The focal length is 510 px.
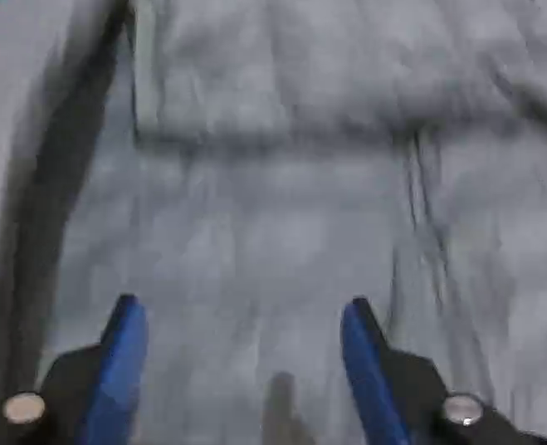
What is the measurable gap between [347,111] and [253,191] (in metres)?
0.057

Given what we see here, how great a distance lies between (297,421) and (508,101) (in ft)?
0.622

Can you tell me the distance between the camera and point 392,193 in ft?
0.772

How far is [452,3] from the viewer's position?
258mm

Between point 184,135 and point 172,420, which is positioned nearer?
point 172,420

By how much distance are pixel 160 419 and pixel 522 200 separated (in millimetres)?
201

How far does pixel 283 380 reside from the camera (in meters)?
0.197

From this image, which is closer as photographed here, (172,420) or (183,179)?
(172,420)

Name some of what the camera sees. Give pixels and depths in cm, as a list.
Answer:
- large grey garment (317, 182): 23.3 cm
- darker strip (54, 181): 21.5 cm

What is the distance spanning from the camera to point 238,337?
0.202 meters

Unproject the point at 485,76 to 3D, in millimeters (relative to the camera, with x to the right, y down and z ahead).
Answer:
(111, -74, 241)

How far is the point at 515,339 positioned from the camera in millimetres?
215

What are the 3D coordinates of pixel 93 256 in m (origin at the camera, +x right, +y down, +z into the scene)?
(-0.077, 0.015, 0.208)

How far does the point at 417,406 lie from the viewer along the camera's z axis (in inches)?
3.30

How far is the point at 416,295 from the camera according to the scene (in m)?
0.219

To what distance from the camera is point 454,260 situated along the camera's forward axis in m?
0.228

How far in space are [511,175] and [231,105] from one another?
0.148 metres
